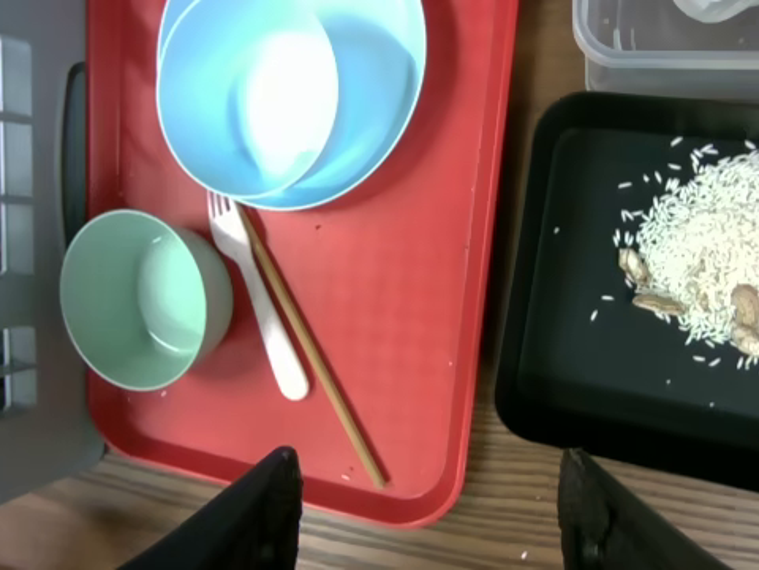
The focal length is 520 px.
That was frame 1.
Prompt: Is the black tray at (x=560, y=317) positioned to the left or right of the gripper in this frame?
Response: right

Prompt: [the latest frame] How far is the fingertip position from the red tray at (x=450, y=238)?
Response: 9.2 in

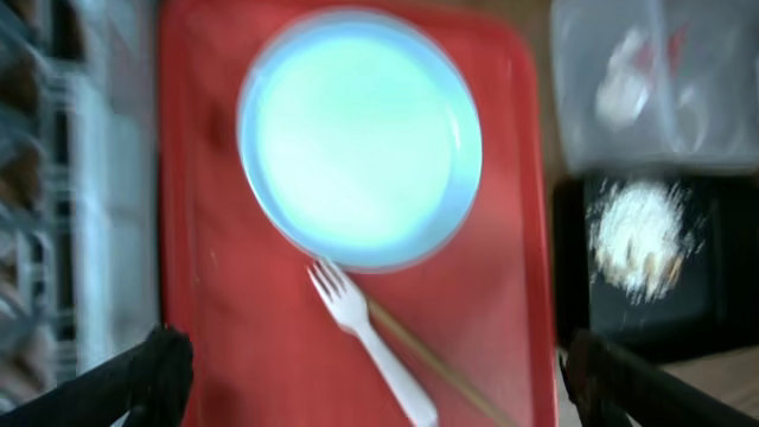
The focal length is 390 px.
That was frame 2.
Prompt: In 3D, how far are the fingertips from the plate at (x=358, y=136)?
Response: 8.6 in

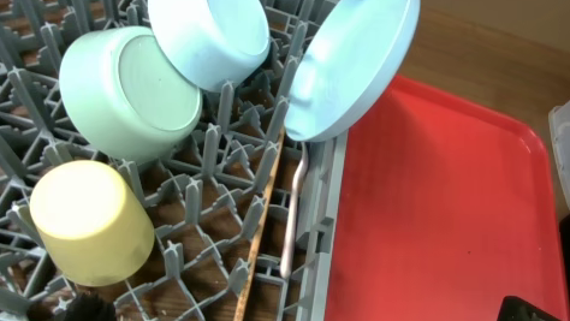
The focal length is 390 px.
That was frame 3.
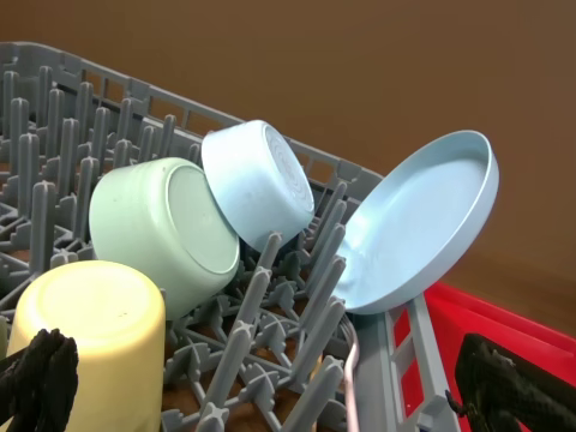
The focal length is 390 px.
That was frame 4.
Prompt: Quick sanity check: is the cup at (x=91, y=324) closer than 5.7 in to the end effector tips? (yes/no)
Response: yes

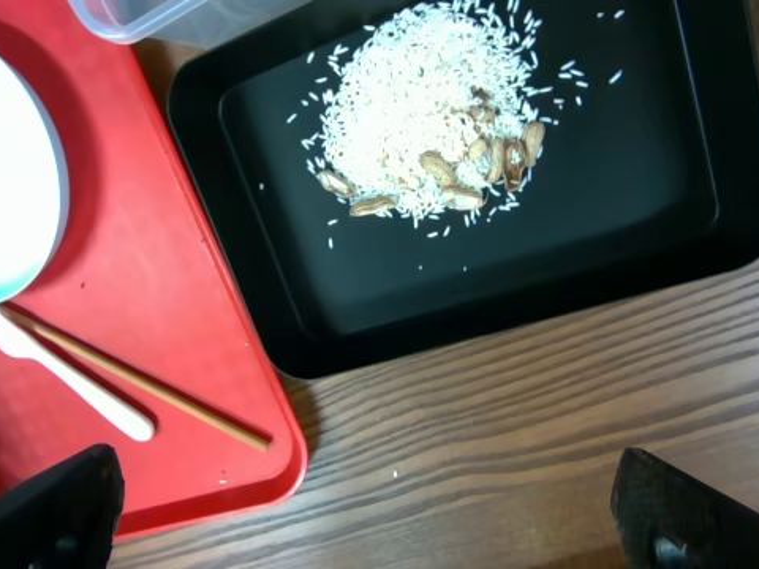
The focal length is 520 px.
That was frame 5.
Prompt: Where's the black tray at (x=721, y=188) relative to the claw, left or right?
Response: right

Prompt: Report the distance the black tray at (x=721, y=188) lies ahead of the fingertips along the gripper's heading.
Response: 7.5 in

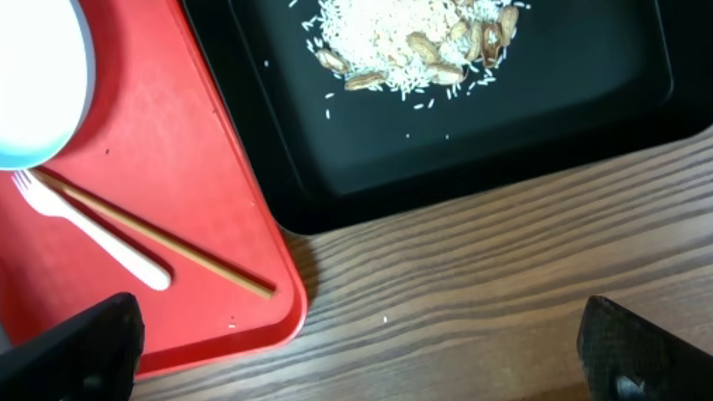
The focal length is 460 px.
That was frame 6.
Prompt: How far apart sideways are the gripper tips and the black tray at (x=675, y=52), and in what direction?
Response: 7.1 in to the right

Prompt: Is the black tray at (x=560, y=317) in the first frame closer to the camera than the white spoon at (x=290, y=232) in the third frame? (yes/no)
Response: yes

